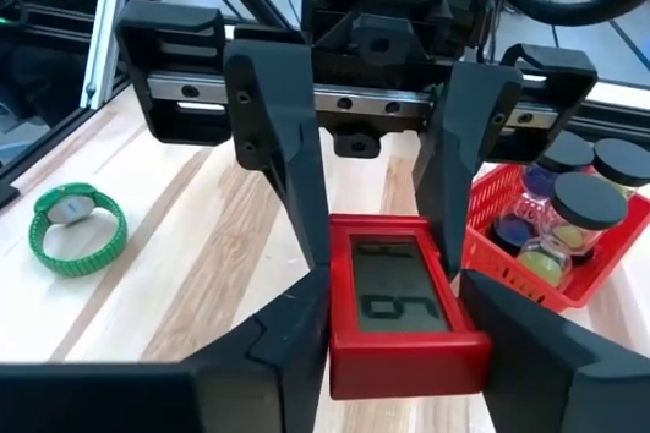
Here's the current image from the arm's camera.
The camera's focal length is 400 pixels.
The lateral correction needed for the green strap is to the left.
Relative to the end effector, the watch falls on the left.
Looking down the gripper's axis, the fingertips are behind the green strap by 153 millimeters.
